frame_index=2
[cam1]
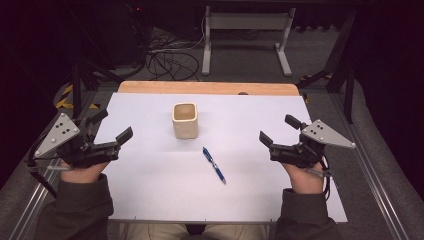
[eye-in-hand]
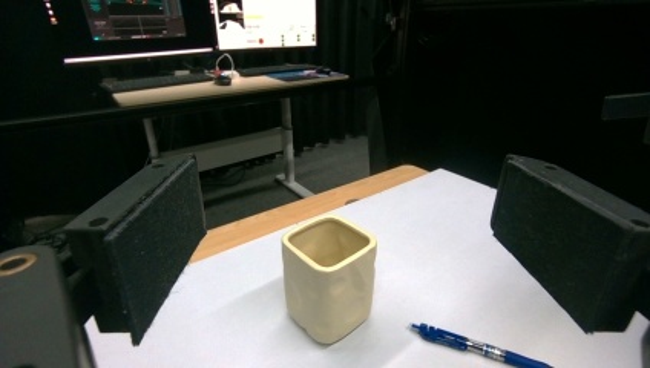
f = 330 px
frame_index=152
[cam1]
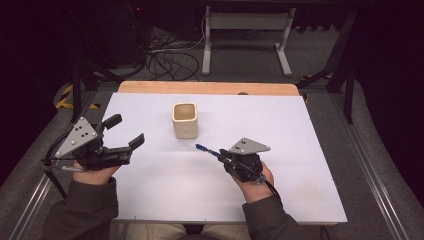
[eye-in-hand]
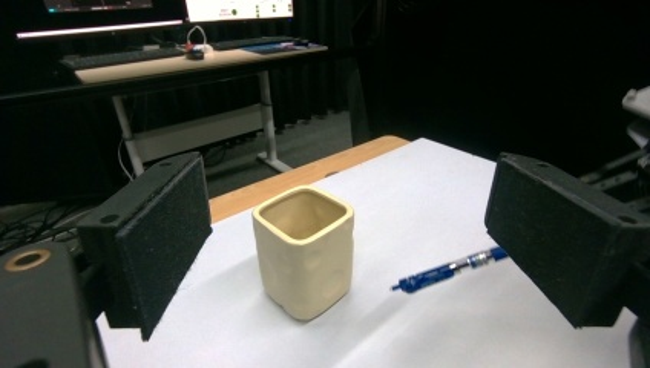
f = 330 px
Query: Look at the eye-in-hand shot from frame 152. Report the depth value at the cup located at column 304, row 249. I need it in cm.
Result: The depth of the cup located at column 304, row 249 is 28.6 cm.
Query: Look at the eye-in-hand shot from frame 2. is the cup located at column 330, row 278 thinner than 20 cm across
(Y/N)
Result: Y
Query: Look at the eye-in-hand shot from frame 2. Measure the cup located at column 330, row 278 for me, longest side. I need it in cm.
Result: The longest measurement of the cup located at column 330, row 278 is around 13.6 cm.
